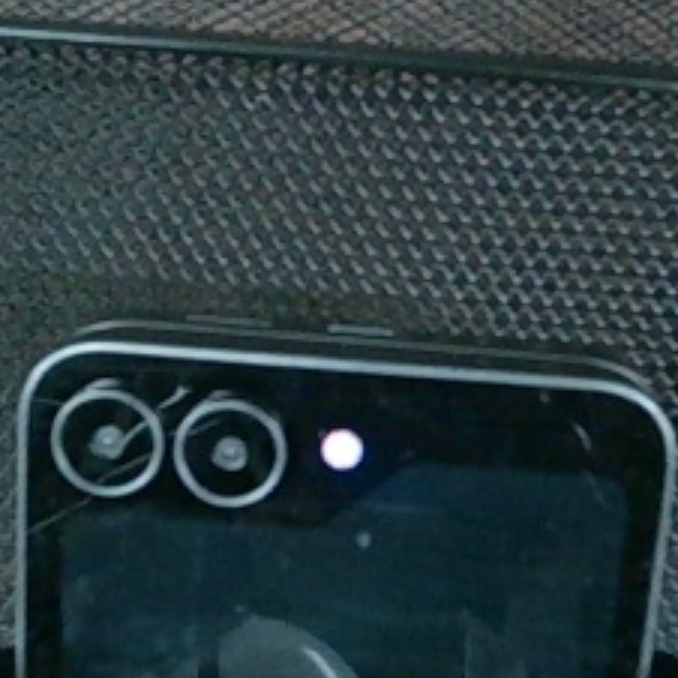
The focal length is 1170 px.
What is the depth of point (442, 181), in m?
0.292
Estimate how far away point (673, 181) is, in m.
0.296
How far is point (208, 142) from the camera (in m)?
0.288
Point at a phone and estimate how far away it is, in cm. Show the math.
Pixel: (340, 571)
Edges: (19, 652), (646, 659)
Span in pixels = √((646 - 19)² + (659 - 652)²) = 627 px
Real span ≈ 7.3 cm
Distance = focal length · real span / span in pixels = 1170 · 7.3 / 627 = 13.6 cm
